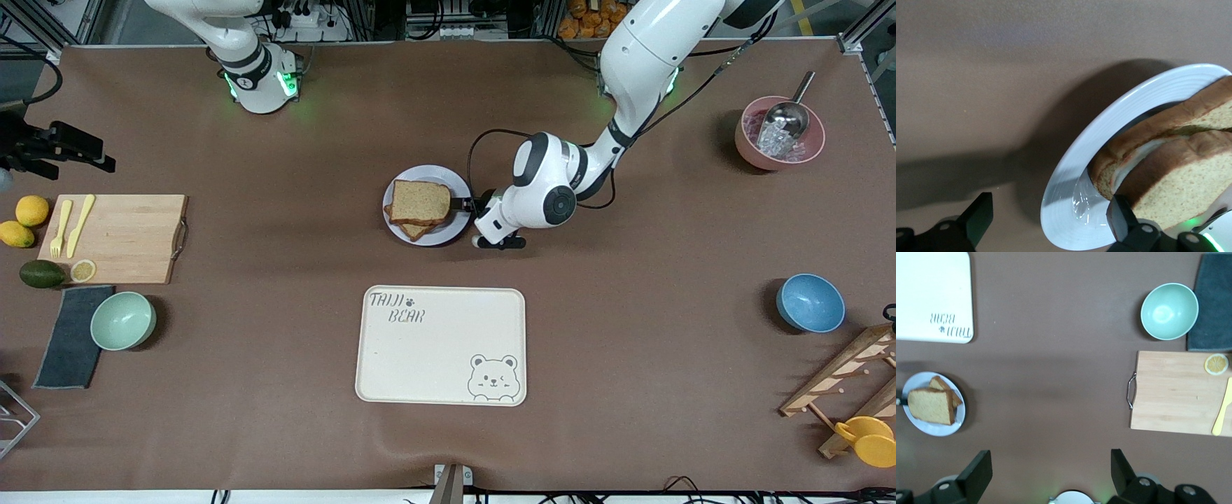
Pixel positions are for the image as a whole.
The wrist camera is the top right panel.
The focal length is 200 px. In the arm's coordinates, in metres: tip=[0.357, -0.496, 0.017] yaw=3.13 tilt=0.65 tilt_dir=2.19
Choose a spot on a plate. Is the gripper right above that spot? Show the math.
Plate: pixel (1074, 188)
Going straight down, the gripper lands at: (1052, 205)
Error right in the image ≈ 0.019 m
Error up in the image ≈ 0.012 m
Image right, in the arm's axes = (cos(yaw), sin(yaw)) = (cos(3.13), sin(3.13)) = (-1.000, 0.012)
Image up, in the arm's axes = (-sin(yaw), cos(yaw)) = (-0.012, -1.000)
Move = error right * image right + error up * image up = 0.019 * (-1.000, 0.012) + 0.012 * (-0.012, -1.000) = (-0.019, -0.012) m
Goal = tip + move = (0.357, -0.496) + (-0.019, -0.012) = (0.338, -0.508) m
Distance to move = sqrt((-0.019)^2 + (-0.012)^2) = 0.022 m
Lined up (within 0.02 m)? 0.022 >= 0.02, so no
